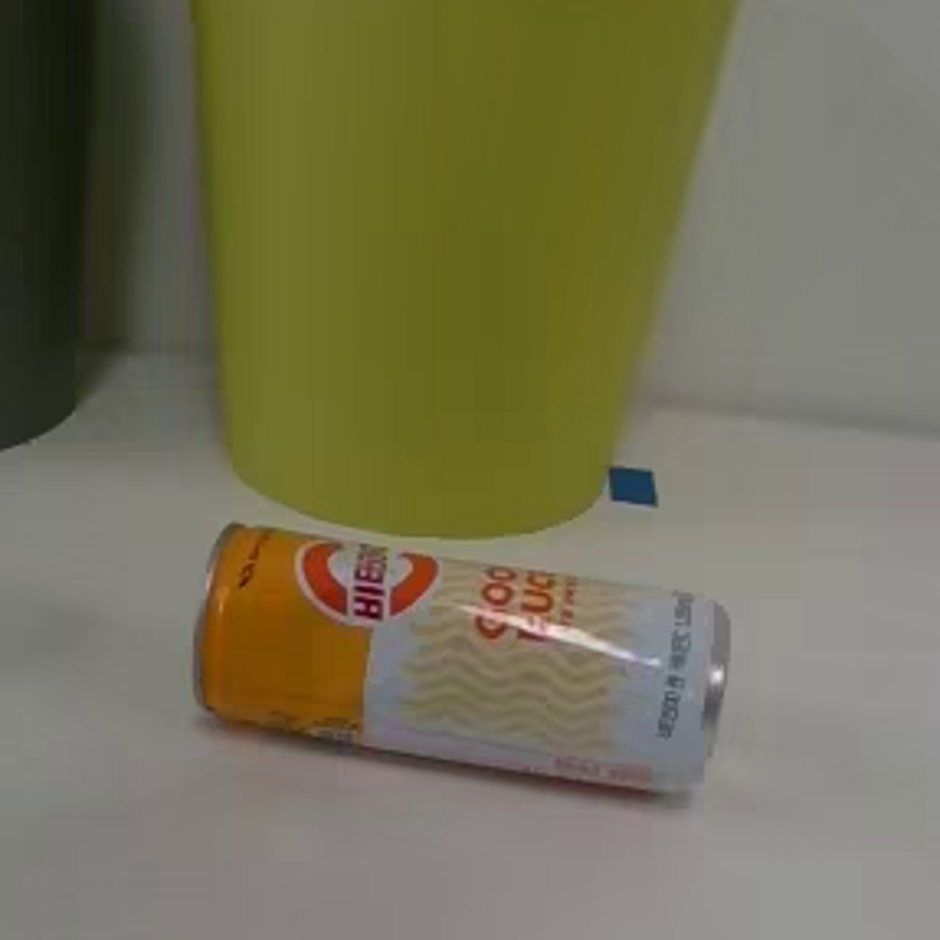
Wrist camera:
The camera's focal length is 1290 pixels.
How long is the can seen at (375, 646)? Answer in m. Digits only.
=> 0.131
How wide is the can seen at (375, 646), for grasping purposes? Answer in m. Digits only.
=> 0.050
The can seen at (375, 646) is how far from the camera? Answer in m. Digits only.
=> 0.322
